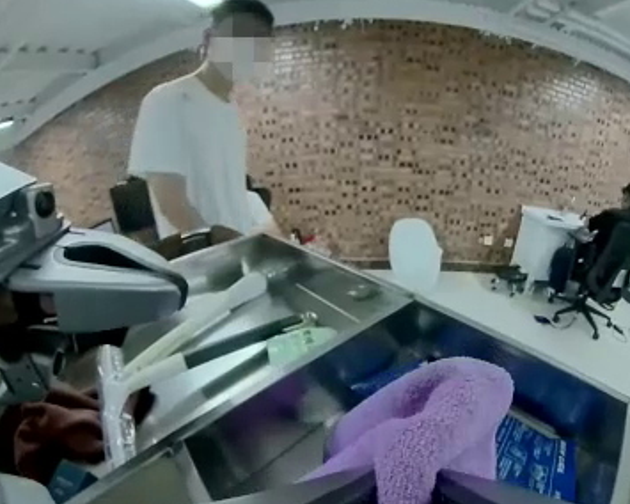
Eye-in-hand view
Prompt: What distance separates the spot at pixel column 627, row 380 from the camera (centimetres)?
Response: About 107 centimeters.

Prompt: What distance separates the spot at pixel column 591, row 258 from the camera (centimetres)?
Response: About 163 centimeters.

Prompt: What distance separates the spot at pixel column 400, row 196 from the camera (centimetres)?
Response: About 323 centimeters.

Prompt: What distance separates the spot at pixel column 403, row 160 from the camera (centimetres)?
Response: About 309 centimeters.

Prompt: What distance separates the spot at pixel column 472, row 204 from the camera (centimetres)?
Response: About 300 centimeters.

